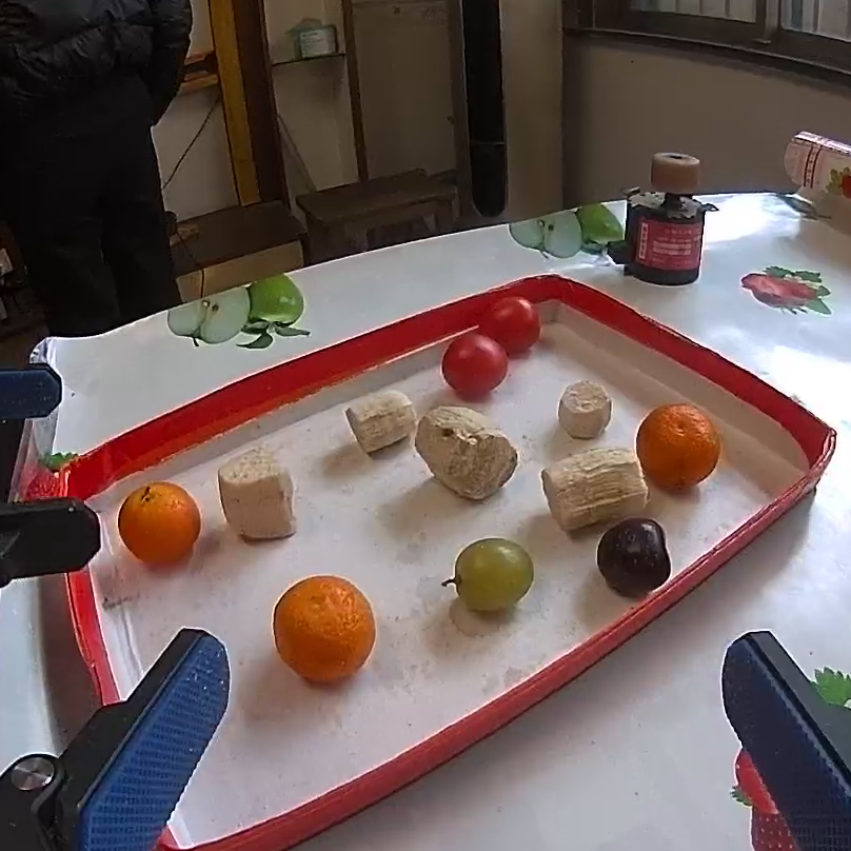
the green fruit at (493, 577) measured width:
2.8 centimeters
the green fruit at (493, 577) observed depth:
21.8 centimeters
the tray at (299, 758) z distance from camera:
18.7 centimeters
